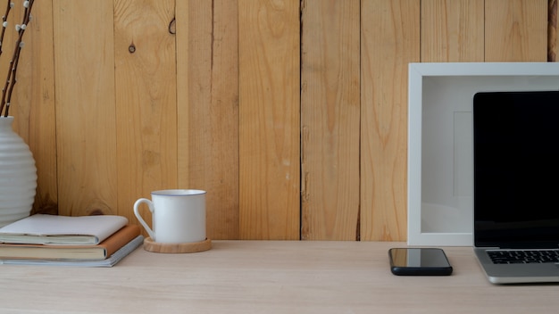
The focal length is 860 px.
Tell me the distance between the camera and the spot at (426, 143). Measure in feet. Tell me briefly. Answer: 4.4 feet or so.
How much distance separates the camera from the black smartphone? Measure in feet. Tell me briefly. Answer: Around 3.9 feet.
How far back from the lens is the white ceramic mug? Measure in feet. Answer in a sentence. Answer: Its depth is about 4.2 feet.
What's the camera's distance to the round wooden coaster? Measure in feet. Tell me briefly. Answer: Roughly 4.2 feet.
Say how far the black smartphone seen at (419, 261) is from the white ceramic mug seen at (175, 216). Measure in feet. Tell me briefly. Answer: Just about 1.2 feet.
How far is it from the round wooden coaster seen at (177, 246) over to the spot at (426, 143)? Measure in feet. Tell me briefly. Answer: roughly 1.4 feet
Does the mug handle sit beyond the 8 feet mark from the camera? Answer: nope
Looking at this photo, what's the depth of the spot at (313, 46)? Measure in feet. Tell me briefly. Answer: Close to 4.5 feet.
